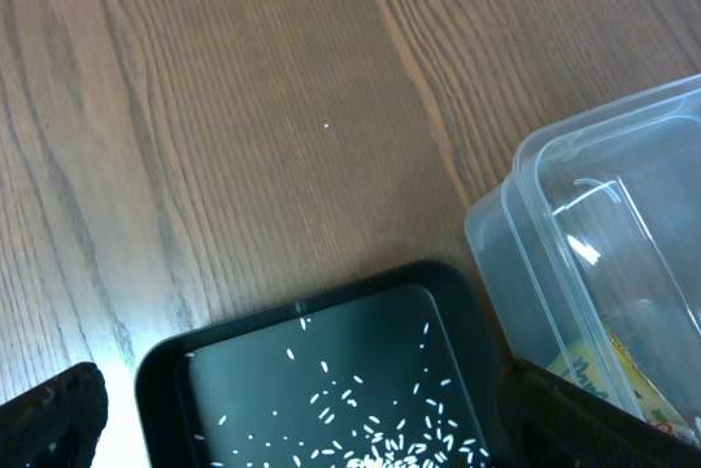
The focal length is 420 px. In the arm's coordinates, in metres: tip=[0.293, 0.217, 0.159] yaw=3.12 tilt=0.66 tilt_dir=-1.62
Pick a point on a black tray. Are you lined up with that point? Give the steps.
Black tray: at (218, 372)
Where the gripper would land if lowered vertically: (289, 344)
Offset right in the picture: about -0.043 m
Offset up in the picture: about -0.017 m
Picture right, in the arm's axes = (cos(yaw), sin(yaw)) = (cos(3.12), sin(3.12)) = (-1.000, 0.022)
Picture up, in the arm's axes = (-sin(yaw), cos(yaw)) = (-0.022, -1.000)
Move = offset right * picture right + offset up * picture up = -0.043 * (-1.000, 0.022) + (-0.017) * (-0.022, -1.000) = (0.043, 0.016) m
Goal = tip + move = (0.293, 0.217) + (0.043, 0.016) = (0.336, 0.233) m
Length of the move = sqrt(0.043^2 + 0.016^2) = 0.046 m
Lined up (within 0.02 m)? 0.046 >= 0.02, so no
